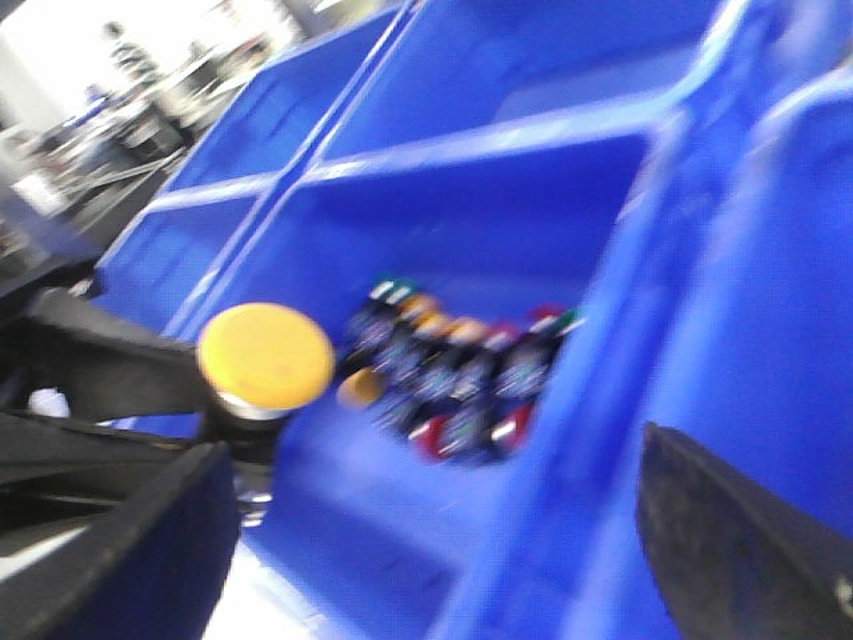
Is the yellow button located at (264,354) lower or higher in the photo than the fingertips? The yellow button located at (264,354) is higher in the photo.
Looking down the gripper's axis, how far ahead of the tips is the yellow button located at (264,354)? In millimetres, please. Close to 77 mm.
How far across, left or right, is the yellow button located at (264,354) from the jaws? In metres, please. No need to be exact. 0.05 m left, approximately.
